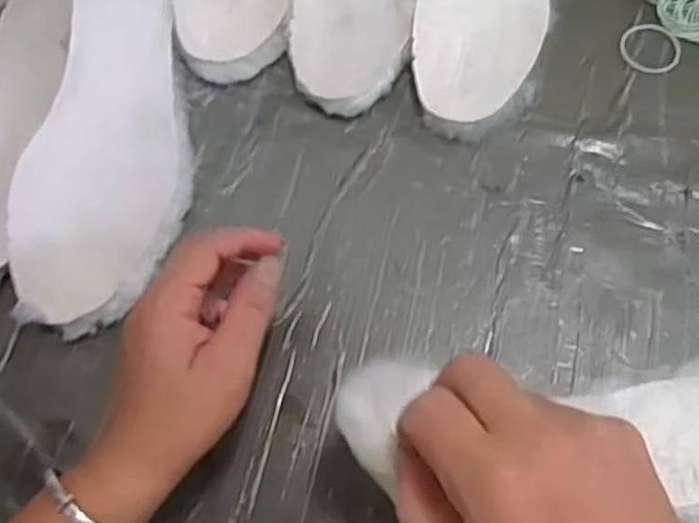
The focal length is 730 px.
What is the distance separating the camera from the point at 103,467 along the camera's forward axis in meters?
0.343

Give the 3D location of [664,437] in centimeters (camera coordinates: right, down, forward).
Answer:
(17.1, 9.6, 39.1)

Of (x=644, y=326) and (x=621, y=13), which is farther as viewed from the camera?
(x=621, y=13)

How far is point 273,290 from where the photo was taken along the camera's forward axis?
37.5 centimetres

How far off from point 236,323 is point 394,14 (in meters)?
0.269

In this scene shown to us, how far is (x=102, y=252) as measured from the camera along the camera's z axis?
1.500 feet

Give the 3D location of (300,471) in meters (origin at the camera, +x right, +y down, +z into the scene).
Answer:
(-0.026, 0.117, 0.426)

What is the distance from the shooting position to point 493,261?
18.00 inches

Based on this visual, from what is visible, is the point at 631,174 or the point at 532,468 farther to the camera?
the point at 631,174

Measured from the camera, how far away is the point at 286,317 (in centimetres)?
45.5

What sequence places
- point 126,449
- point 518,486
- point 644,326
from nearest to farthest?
1. point 518,486
2. point 126,449
3. point 644,326

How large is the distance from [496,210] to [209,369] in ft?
0.696

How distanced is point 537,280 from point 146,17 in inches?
12.63

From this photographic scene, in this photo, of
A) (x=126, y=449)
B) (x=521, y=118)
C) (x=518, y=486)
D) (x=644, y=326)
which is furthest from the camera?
(x=521, y=118)

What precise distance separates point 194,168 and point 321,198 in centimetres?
8.7

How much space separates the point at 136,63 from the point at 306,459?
0.925 ft

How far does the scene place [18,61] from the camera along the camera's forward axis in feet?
1.731

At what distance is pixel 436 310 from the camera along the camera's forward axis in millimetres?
449

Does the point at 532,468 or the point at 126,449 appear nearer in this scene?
the point at 532,468

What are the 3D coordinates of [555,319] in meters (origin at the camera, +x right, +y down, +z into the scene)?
(0.125, 0.035, 0.440)

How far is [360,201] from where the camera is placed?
0.482 m

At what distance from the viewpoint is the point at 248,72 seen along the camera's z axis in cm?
51.6

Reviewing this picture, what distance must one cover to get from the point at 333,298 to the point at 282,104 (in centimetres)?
14.6
